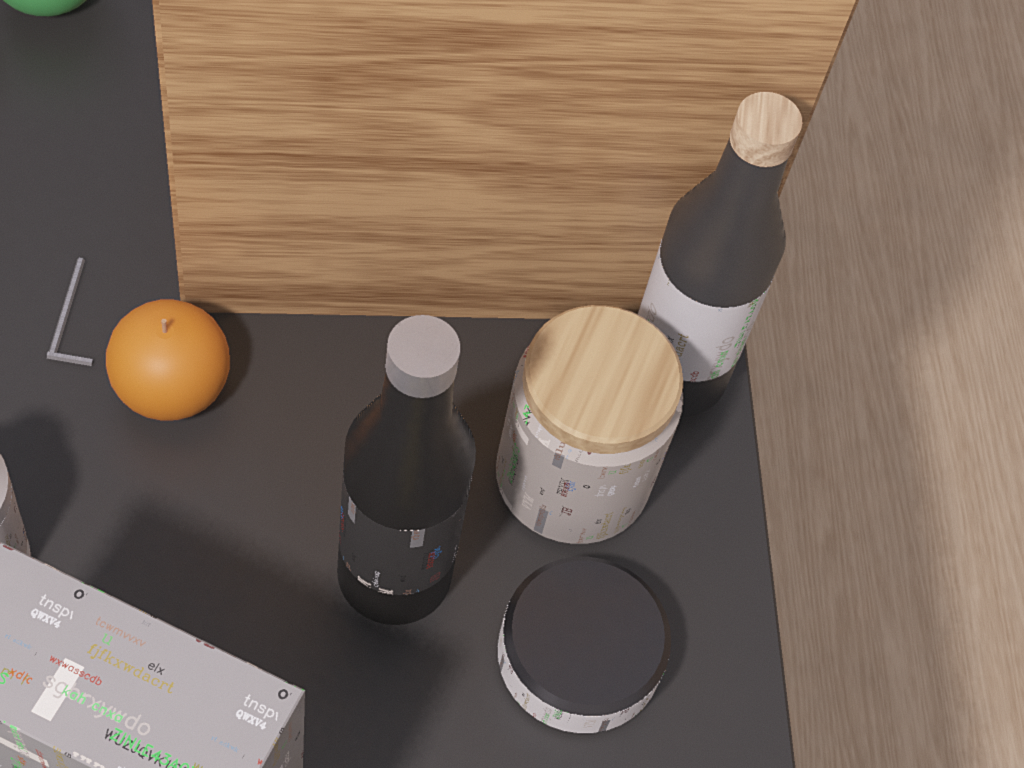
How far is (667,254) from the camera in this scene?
2.987 ft

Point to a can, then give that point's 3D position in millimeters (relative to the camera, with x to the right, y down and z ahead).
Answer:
[583,644], at (36, 129, 902)

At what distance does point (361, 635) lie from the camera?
3.047ft

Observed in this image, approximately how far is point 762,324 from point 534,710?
0.99 m

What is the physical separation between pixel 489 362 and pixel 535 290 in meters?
0.05

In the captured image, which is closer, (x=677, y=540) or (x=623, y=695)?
(x=623, y=695)

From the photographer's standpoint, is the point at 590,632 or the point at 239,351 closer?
the point at 590,632

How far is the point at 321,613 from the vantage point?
932 mm

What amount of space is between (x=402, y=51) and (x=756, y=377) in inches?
40.61

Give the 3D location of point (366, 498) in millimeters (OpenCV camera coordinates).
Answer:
(-66, 52, 820)

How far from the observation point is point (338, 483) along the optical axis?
0.97m

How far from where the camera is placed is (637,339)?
897mm

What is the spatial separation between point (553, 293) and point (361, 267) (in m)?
0.11

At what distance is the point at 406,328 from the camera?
2.467 ft

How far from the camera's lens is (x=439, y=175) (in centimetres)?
91.0

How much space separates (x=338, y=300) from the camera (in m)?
1.01

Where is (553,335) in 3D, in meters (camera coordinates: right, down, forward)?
(0.020, -0.024, 0.893)

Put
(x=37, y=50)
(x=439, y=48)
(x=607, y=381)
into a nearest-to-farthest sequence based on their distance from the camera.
(x=439, y=48)
(x=607, y=381)
(x=37, y=50)
